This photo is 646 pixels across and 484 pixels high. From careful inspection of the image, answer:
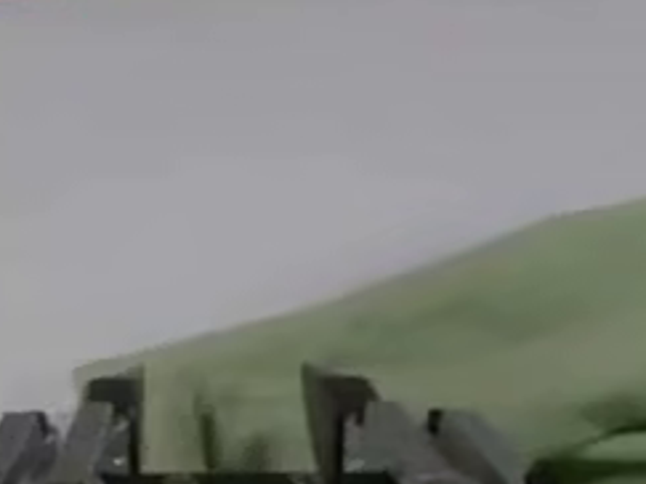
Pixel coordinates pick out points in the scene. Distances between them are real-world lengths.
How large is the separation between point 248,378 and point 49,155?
168 millimetres

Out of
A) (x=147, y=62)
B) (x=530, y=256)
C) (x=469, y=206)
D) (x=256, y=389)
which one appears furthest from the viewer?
(x=147, y=62)

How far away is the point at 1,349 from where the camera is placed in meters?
0.306

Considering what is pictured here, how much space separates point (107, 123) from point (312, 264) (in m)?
0.137

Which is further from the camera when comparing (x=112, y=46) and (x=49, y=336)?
(x=112, y=46)

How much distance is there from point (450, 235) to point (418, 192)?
29mm

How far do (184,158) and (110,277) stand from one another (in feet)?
0.273

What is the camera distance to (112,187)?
1.246 feet

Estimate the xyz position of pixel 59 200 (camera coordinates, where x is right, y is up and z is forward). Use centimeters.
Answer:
(-11.5, 1.8, 37.0)

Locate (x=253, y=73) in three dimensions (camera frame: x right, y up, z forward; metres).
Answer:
(-0.037, 0.088, 0.457)

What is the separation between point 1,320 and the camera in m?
0.316

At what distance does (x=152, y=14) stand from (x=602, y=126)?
25.1 cm

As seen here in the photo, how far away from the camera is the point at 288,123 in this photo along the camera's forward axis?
0.422 meters

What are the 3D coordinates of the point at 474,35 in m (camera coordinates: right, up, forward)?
(0.081, 0.113, 0.493)

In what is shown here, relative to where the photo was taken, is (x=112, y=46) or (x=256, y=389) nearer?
(x=256, y=389)

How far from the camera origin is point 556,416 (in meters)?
0.285

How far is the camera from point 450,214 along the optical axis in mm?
377

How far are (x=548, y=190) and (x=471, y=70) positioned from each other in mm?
101

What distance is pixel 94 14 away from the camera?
1.644 feet

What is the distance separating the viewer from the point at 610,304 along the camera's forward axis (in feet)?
1.078

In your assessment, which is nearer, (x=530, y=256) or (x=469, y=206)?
(x=530, y=256)

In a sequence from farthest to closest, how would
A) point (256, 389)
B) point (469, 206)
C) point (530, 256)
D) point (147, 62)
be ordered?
1. point (147, 62)
2. point (469, 206)
3. point (530, 256)
4. point (256, 389)

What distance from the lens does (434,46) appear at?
1.590 ft
